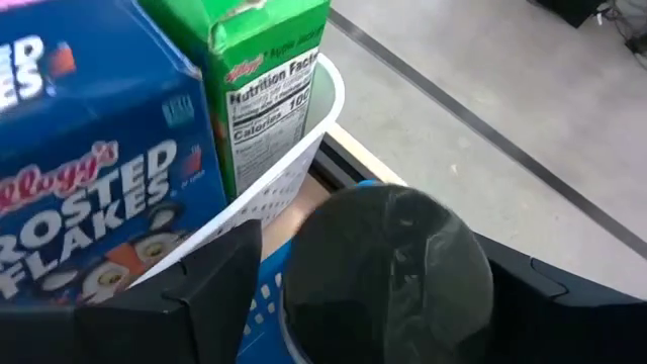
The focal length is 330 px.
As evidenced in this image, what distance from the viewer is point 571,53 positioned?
1.783 meters

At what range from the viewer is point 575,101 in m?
1.597

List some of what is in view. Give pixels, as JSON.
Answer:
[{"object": "blue bin", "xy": [265, 302]}]

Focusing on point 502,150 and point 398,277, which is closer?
point 398,277

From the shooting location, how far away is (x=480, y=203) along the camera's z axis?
1224 mm

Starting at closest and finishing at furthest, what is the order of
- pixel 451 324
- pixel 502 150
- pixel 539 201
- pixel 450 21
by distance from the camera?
pixel 451 324
pixel 539 201
pixel 502 150
pixel 450 21

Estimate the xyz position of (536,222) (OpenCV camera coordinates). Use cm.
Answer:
(80.5, 16.4, 122.3)

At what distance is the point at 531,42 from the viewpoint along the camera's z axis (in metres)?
1.770

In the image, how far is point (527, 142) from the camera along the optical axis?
1.420 m

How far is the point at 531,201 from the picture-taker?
1265mm

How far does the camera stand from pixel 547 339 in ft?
0.192

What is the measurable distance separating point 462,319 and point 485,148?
57.58 inches

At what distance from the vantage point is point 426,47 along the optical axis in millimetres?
1618

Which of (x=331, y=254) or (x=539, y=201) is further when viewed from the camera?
(x=539, y=201)

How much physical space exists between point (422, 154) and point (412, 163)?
0.064m

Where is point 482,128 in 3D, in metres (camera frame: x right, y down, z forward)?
(0.695, -0.218, 1.413)

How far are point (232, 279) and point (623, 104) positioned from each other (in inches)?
87.53

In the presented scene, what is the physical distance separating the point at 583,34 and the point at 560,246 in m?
1.429
